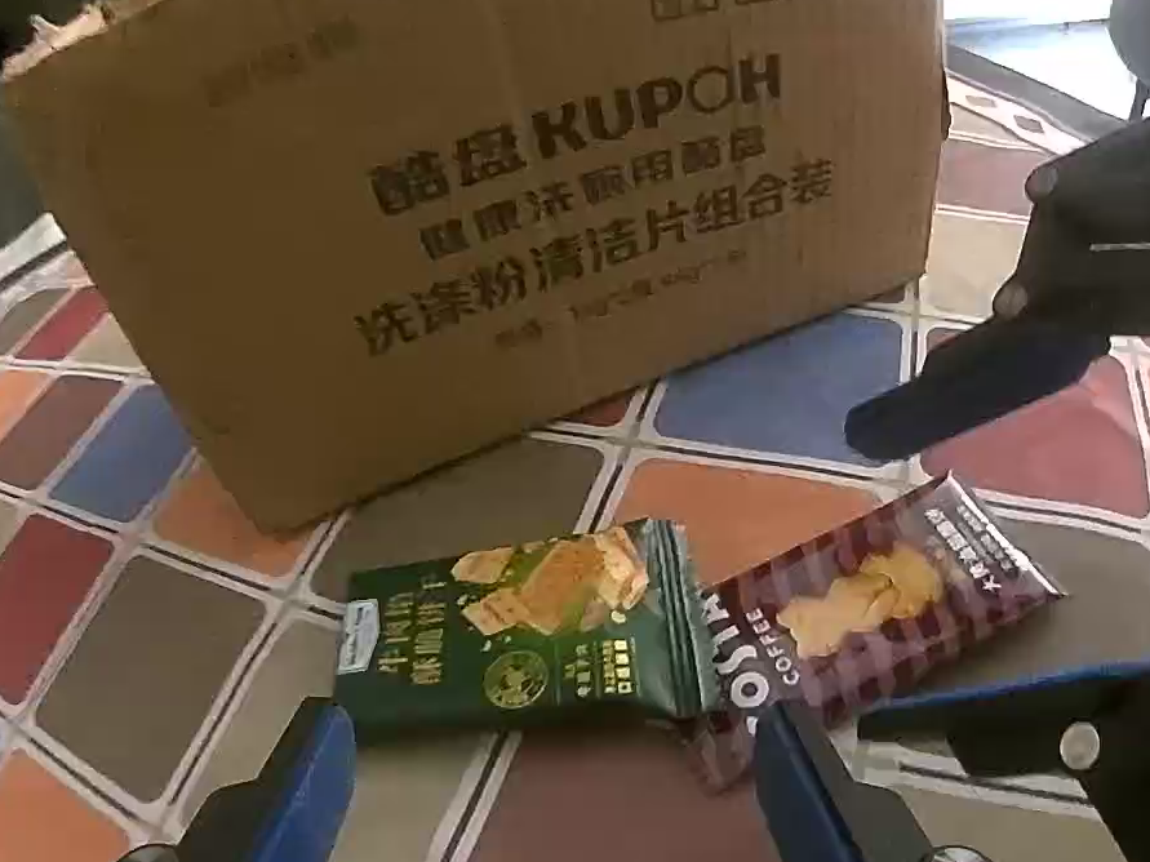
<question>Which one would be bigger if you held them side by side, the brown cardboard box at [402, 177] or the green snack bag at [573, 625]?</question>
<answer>the brown cardboard box</answer>
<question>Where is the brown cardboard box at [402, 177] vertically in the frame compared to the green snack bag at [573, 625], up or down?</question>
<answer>up</answer>
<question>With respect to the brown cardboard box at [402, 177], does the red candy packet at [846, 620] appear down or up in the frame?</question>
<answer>down</answer>
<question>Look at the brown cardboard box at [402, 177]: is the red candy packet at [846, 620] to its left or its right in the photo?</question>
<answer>right</answer>
